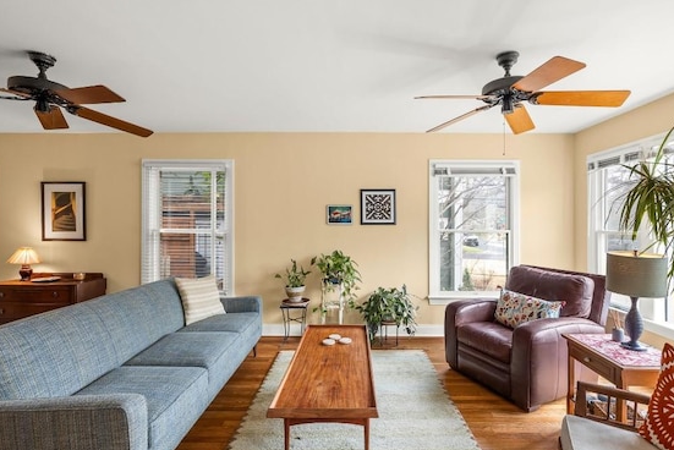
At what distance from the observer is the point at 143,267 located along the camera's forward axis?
166 inches

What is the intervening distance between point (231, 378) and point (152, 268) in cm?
203

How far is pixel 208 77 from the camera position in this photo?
2689mm

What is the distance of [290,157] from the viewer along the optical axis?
4207 mm

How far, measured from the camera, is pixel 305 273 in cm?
411

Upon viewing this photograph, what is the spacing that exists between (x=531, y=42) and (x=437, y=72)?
652 millimetres

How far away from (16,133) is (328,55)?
4.44 metres

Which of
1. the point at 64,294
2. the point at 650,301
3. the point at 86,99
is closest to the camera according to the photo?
the point at 86,99

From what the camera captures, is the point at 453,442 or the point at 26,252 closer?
the point at 453,442

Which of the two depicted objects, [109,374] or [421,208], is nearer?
[109,374]

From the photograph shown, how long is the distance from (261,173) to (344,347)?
2517 millimetres

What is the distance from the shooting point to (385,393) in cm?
267

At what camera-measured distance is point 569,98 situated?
2101 millimetres

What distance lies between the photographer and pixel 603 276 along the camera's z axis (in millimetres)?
2664

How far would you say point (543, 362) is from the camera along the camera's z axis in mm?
2349

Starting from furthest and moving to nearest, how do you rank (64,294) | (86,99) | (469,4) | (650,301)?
(64,294) > (650,301) > (86,99) > (469,4)

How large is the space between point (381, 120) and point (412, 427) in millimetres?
2969

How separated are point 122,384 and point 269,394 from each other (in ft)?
3.76

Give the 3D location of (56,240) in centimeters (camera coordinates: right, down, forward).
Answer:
(-353, 20, 424)

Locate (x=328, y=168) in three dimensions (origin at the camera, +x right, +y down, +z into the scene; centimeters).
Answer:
(-10, -72, 419)

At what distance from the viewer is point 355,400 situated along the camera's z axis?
1823 mm

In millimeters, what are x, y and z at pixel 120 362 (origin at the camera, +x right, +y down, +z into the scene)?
(-1446, 923, 2225)
